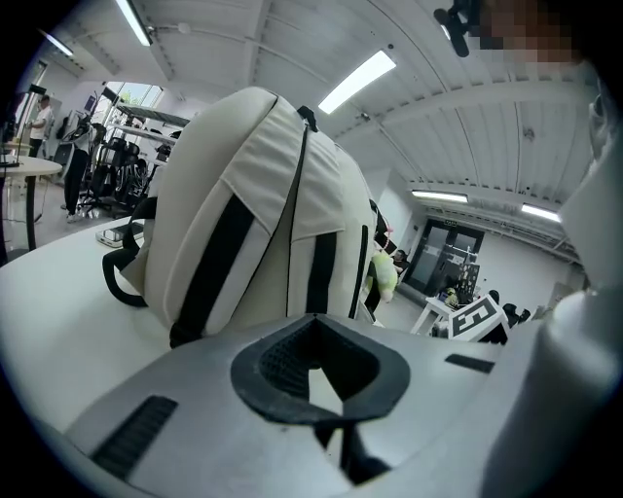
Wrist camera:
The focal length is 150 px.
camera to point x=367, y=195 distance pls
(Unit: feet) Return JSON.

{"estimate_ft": 0.9}

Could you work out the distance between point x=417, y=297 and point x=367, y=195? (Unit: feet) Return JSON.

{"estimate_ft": 15.7}

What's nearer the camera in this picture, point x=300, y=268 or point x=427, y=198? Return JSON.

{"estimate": "point x=300, y=268"}

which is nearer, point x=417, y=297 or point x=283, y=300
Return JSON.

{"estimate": "point x=283, y=300"}

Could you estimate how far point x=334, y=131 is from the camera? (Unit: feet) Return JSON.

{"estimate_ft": 8.6}

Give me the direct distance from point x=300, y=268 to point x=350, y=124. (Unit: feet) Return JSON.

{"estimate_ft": 10.3}

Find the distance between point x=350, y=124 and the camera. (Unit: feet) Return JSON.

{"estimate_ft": 7.3}

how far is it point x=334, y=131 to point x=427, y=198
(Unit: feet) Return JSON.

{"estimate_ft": 9.7}

